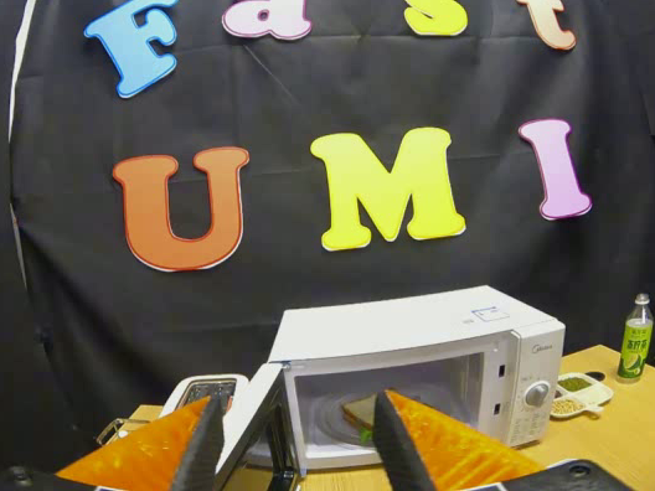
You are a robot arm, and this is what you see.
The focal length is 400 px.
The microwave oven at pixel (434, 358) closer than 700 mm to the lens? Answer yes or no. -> yes
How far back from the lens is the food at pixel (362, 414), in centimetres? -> 57.9 cm or so.
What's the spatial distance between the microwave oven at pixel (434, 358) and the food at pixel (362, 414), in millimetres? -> It comes to 197 mm.
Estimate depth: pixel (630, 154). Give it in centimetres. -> Pixel (630, 154) sits about 85.9 cm away.
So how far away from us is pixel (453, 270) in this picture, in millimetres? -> Estimated at 885 mm.
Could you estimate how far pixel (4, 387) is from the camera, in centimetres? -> About 58.5 cm from the camera.
